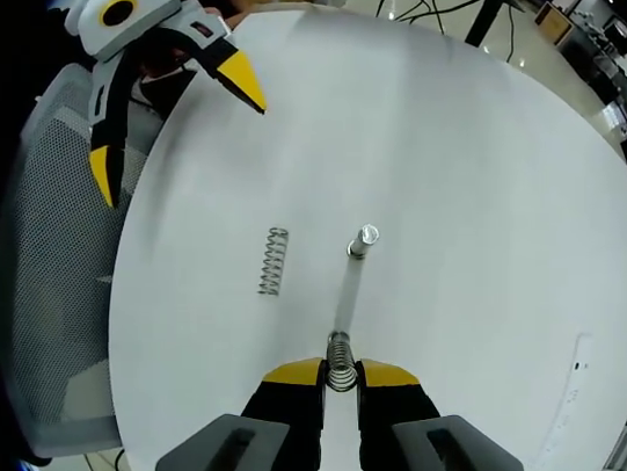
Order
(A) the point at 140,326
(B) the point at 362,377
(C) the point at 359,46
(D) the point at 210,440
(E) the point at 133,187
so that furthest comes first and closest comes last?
(C) the point at 359,46 > (E) the point at 133,187 > (A) the point at 140,326 > (B) the point at 362,377 > (D) the point at 210,440

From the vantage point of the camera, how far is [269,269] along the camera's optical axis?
0.630 ft

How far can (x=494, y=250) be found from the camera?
0.185 m

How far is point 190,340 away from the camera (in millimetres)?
182

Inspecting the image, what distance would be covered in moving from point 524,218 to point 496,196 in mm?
44

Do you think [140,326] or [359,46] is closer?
[140,326]

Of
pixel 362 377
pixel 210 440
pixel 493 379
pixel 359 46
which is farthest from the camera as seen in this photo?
pixel 359 46

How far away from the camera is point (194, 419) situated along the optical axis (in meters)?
0.164

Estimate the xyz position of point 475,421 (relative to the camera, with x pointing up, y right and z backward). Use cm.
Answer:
(-17.9, 15.3, -14.6)

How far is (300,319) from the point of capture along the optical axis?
7.17 inches

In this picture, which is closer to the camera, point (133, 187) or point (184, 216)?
point (184, 216)

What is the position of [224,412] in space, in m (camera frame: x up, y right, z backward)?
(-0.153, -0.084, -0.165)

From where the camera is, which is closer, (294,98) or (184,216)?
(184,216)

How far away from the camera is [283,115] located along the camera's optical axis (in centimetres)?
22.7

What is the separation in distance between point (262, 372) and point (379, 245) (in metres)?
0.141

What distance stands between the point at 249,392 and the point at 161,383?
97 mm

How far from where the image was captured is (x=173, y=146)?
0.230 metres

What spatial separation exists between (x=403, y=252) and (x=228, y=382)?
0.604 ft

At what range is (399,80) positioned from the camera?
0.769 feet

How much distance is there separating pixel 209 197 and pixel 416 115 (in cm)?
22.2

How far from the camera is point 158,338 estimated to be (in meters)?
0.184

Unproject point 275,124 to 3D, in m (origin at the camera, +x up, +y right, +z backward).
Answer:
(0.110, -0.039, -0.225)

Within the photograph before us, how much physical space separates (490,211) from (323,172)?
166 millimetres
